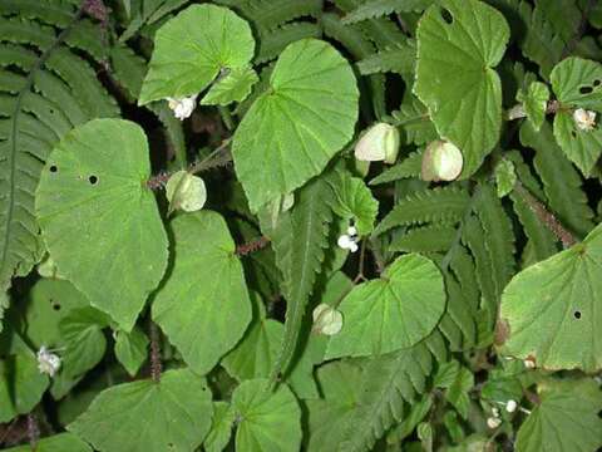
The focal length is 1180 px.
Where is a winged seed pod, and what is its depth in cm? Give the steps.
Location: (379, 145)
Edge pixels: (355, 157), (398, 133)
Span in pixels = √((398 − 355)² + (157 − 133)²) = 49 px
Actual span ≈ 1.8 cm
Depth = focal length × actual span / span in pixels = 1180 × 1.8 / 49 = 43.3 cm
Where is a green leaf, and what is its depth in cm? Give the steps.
Location: (103, 217)
Edge pixels: (88, 124), (123, 328)
Span in pixels = √((123 − 88)² + (328 − 124)²) = 207 px
Actual span ≈ 7.8 cm
Depth = focal length × actual span / span in pixels = 1180 × 7.8 / 207 = 44.5 cm
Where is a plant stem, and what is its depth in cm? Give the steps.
Location: (546, 216)
Edge pixels: (516, 185), (572, 245)
Span in pixels = √((572 − 516)² + (245 − 185)²) = 82 px
Actual span ≈ 3.3 cm
Depth = focal length × actual span / span in pixels = 1180 × 3.3 / 82 = 47.5 cm
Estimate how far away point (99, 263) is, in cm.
44.6
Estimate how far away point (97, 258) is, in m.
0.45
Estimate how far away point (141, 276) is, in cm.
44.7
